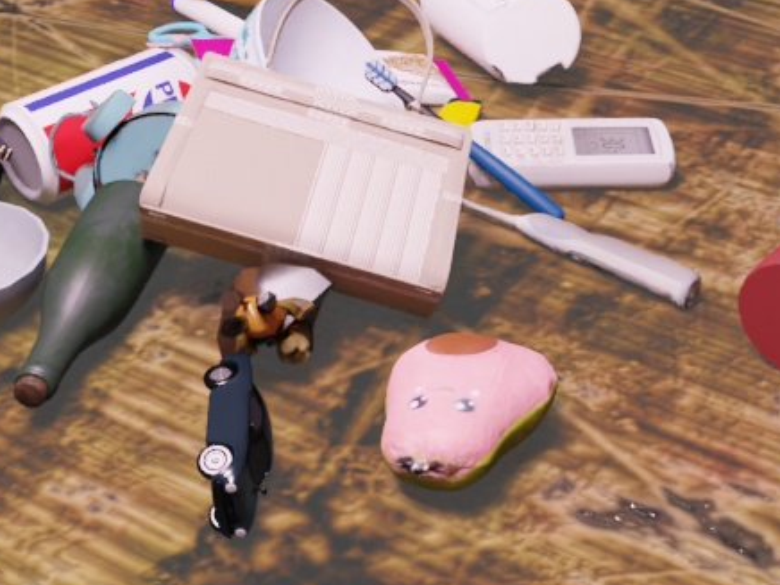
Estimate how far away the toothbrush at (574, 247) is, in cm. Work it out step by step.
Edges: (462, 200), (693, 303)
True size across the line of sight ≈ 15.6 cm
Size in pixels = √((693 − 462)² + (303 − 200)²) = 253 px
Focal length ≈ 1640 px
Distance = focal length × true size ÷ size in pixels = 1640 × 15.6 ÷ 253 = 101.1 cm
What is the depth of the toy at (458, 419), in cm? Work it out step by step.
Edges: (384, 399), (552, 399)
True size across the line of sight ≈ 8.7 cm
Size in pixels = 552 − 384 = 168 px
Distance = focal length × true size ÷ size in pixels = 1640 × 8.7 ÷ 168 = 84.9 cm
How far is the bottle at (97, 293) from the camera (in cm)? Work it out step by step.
Edges: (142, 185), (19, 403)
True size across the line of sight ≈ 14.2 cm
Size in pixels = √((142 − 19)² + (403 − 185)²) = 250 px
Distance = focal length × true size ÷ size in pixels = 1640 × 14.2 ÷ 250 = 93.2 cm
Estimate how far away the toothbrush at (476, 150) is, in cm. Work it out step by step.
Edges: (366, 62), (564, 219)
True size across the line of sight ≈ 16.4 cm
Size in pixels = √((564 − 366)² + (219 − 62)²) = 253 px
Distance = focal length × true size ÷ size in pixels = 1640 × 16.4 ÷ 253 = 106.3 cm
